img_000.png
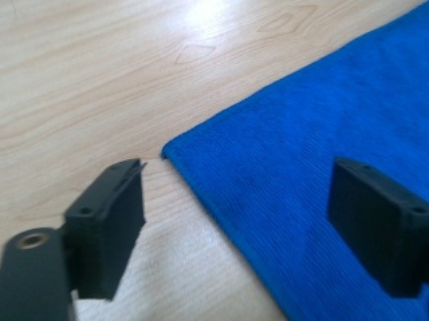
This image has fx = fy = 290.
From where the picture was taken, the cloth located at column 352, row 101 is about 0.185 m away.
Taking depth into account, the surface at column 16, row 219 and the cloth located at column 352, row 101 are 0.200 m apart.
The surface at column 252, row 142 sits 0.166 m from the camera.
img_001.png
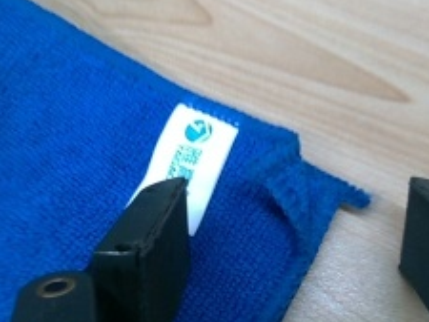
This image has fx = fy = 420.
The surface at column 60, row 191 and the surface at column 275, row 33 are 0.085 m apart.
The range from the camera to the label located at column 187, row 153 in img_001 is 0.100 m.
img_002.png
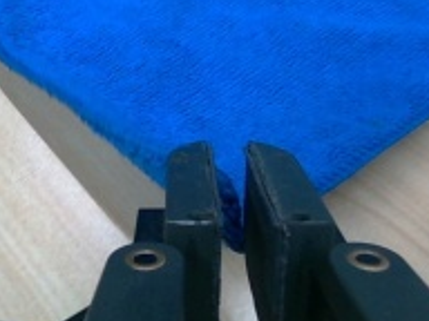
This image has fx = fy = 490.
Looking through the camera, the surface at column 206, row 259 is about 0.076 m away.
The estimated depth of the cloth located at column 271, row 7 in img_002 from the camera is 0.188 m.
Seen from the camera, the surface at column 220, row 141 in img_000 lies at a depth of 0.165 m.
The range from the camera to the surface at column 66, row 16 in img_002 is 0.181 m.
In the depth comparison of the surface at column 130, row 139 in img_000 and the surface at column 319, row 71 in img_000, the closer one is the surface at column 130, row 139 in img_000.
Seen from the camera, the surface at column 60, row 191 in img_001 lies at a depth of 0.106 m.
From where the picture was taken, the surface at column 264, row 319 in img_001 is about 0.085 m away.
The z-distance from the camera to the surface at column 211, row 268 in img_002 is 0.076 m.
